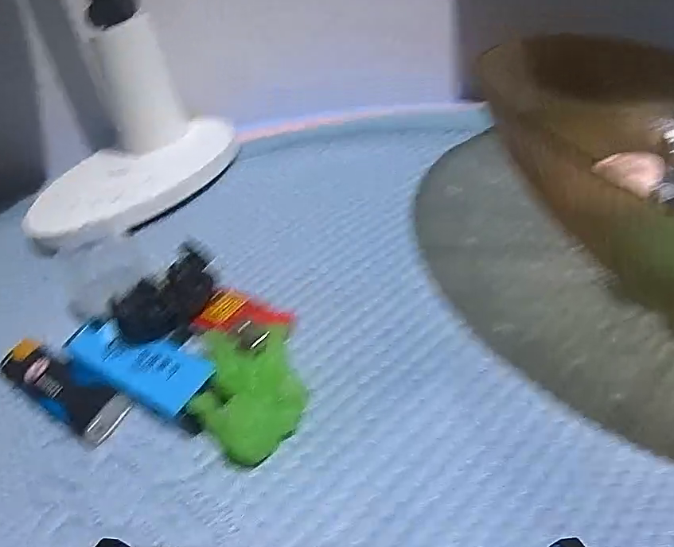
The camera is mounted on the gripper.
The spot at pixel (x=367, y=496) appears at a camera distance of 12.7 cm.
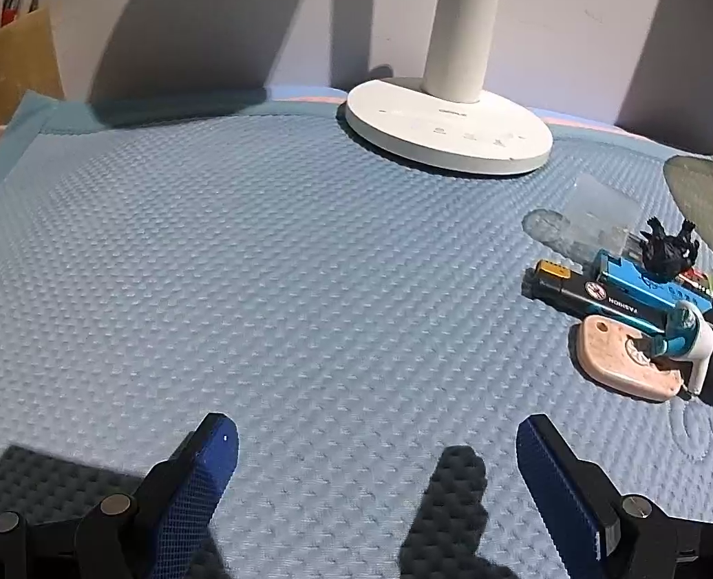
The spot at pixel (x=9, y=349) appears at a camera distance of 13.9 cm.
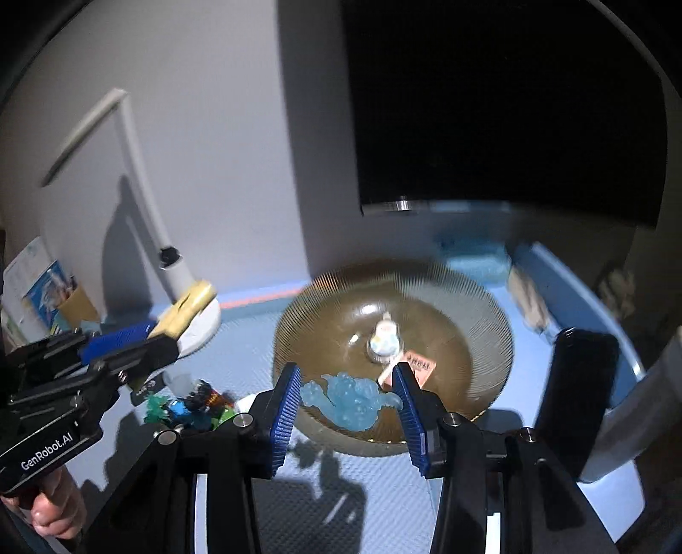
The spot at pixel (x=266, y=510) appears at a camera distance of 19.3 cm.
